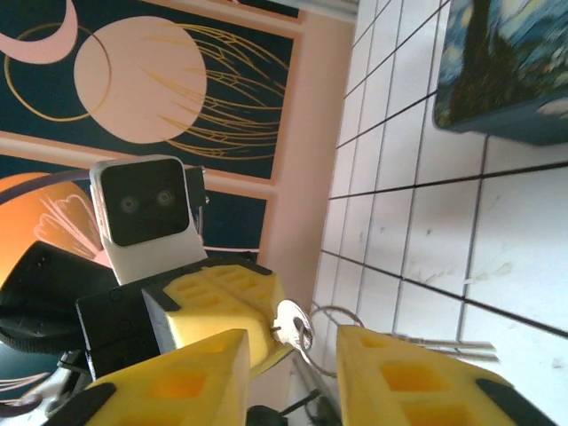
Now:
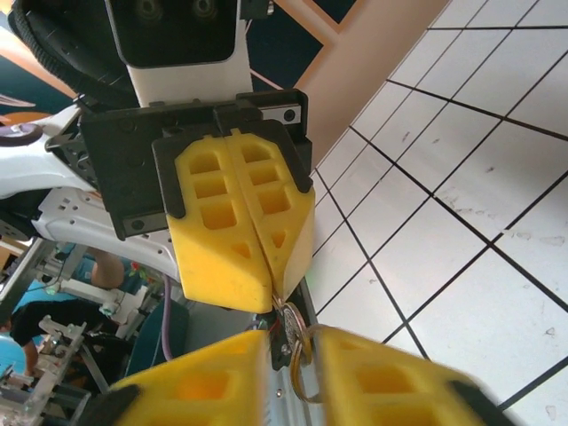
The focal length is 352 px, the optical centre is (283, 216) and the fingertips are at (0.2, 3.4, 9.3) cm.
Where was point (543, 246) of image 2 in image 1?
[500, 278]
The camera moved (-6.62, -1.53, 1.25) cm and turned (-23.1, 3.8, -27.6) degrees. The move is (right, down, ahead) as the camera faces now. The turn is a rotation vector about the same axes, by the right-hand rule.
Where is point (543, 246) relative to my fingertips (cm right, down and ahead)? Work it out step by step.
Match in image 1: (500, 278)
Lens distortion: small
Without the rotation = (500, 278) rotated by (23.1, -3.8, 27.6) degrees = (445, 222)
Shift in x = 445 − 543 = -98 px
Pixels from centre = 445 − 283 = 162 px
Depth = (focal length × move right − pixels from centre × move ahead) ÷ shift = (352 × (-6.62) − 162 × 1.25) ÷ (-98) = (-2330.24 − 202.5) ÷ (-98) = -2532.74 ÷ (-98) = 25.8 cm
Right of the camera ≈ 19.3 cm
Down from the camera ≈ 2.2 cm
Offset = (right, down, depth) − fingertips = (19.3, 2.2, 25.8) − (0.2, 3.4, 9.3) = (19.1, -1.2, 16.5) cm
Between the fingers? no
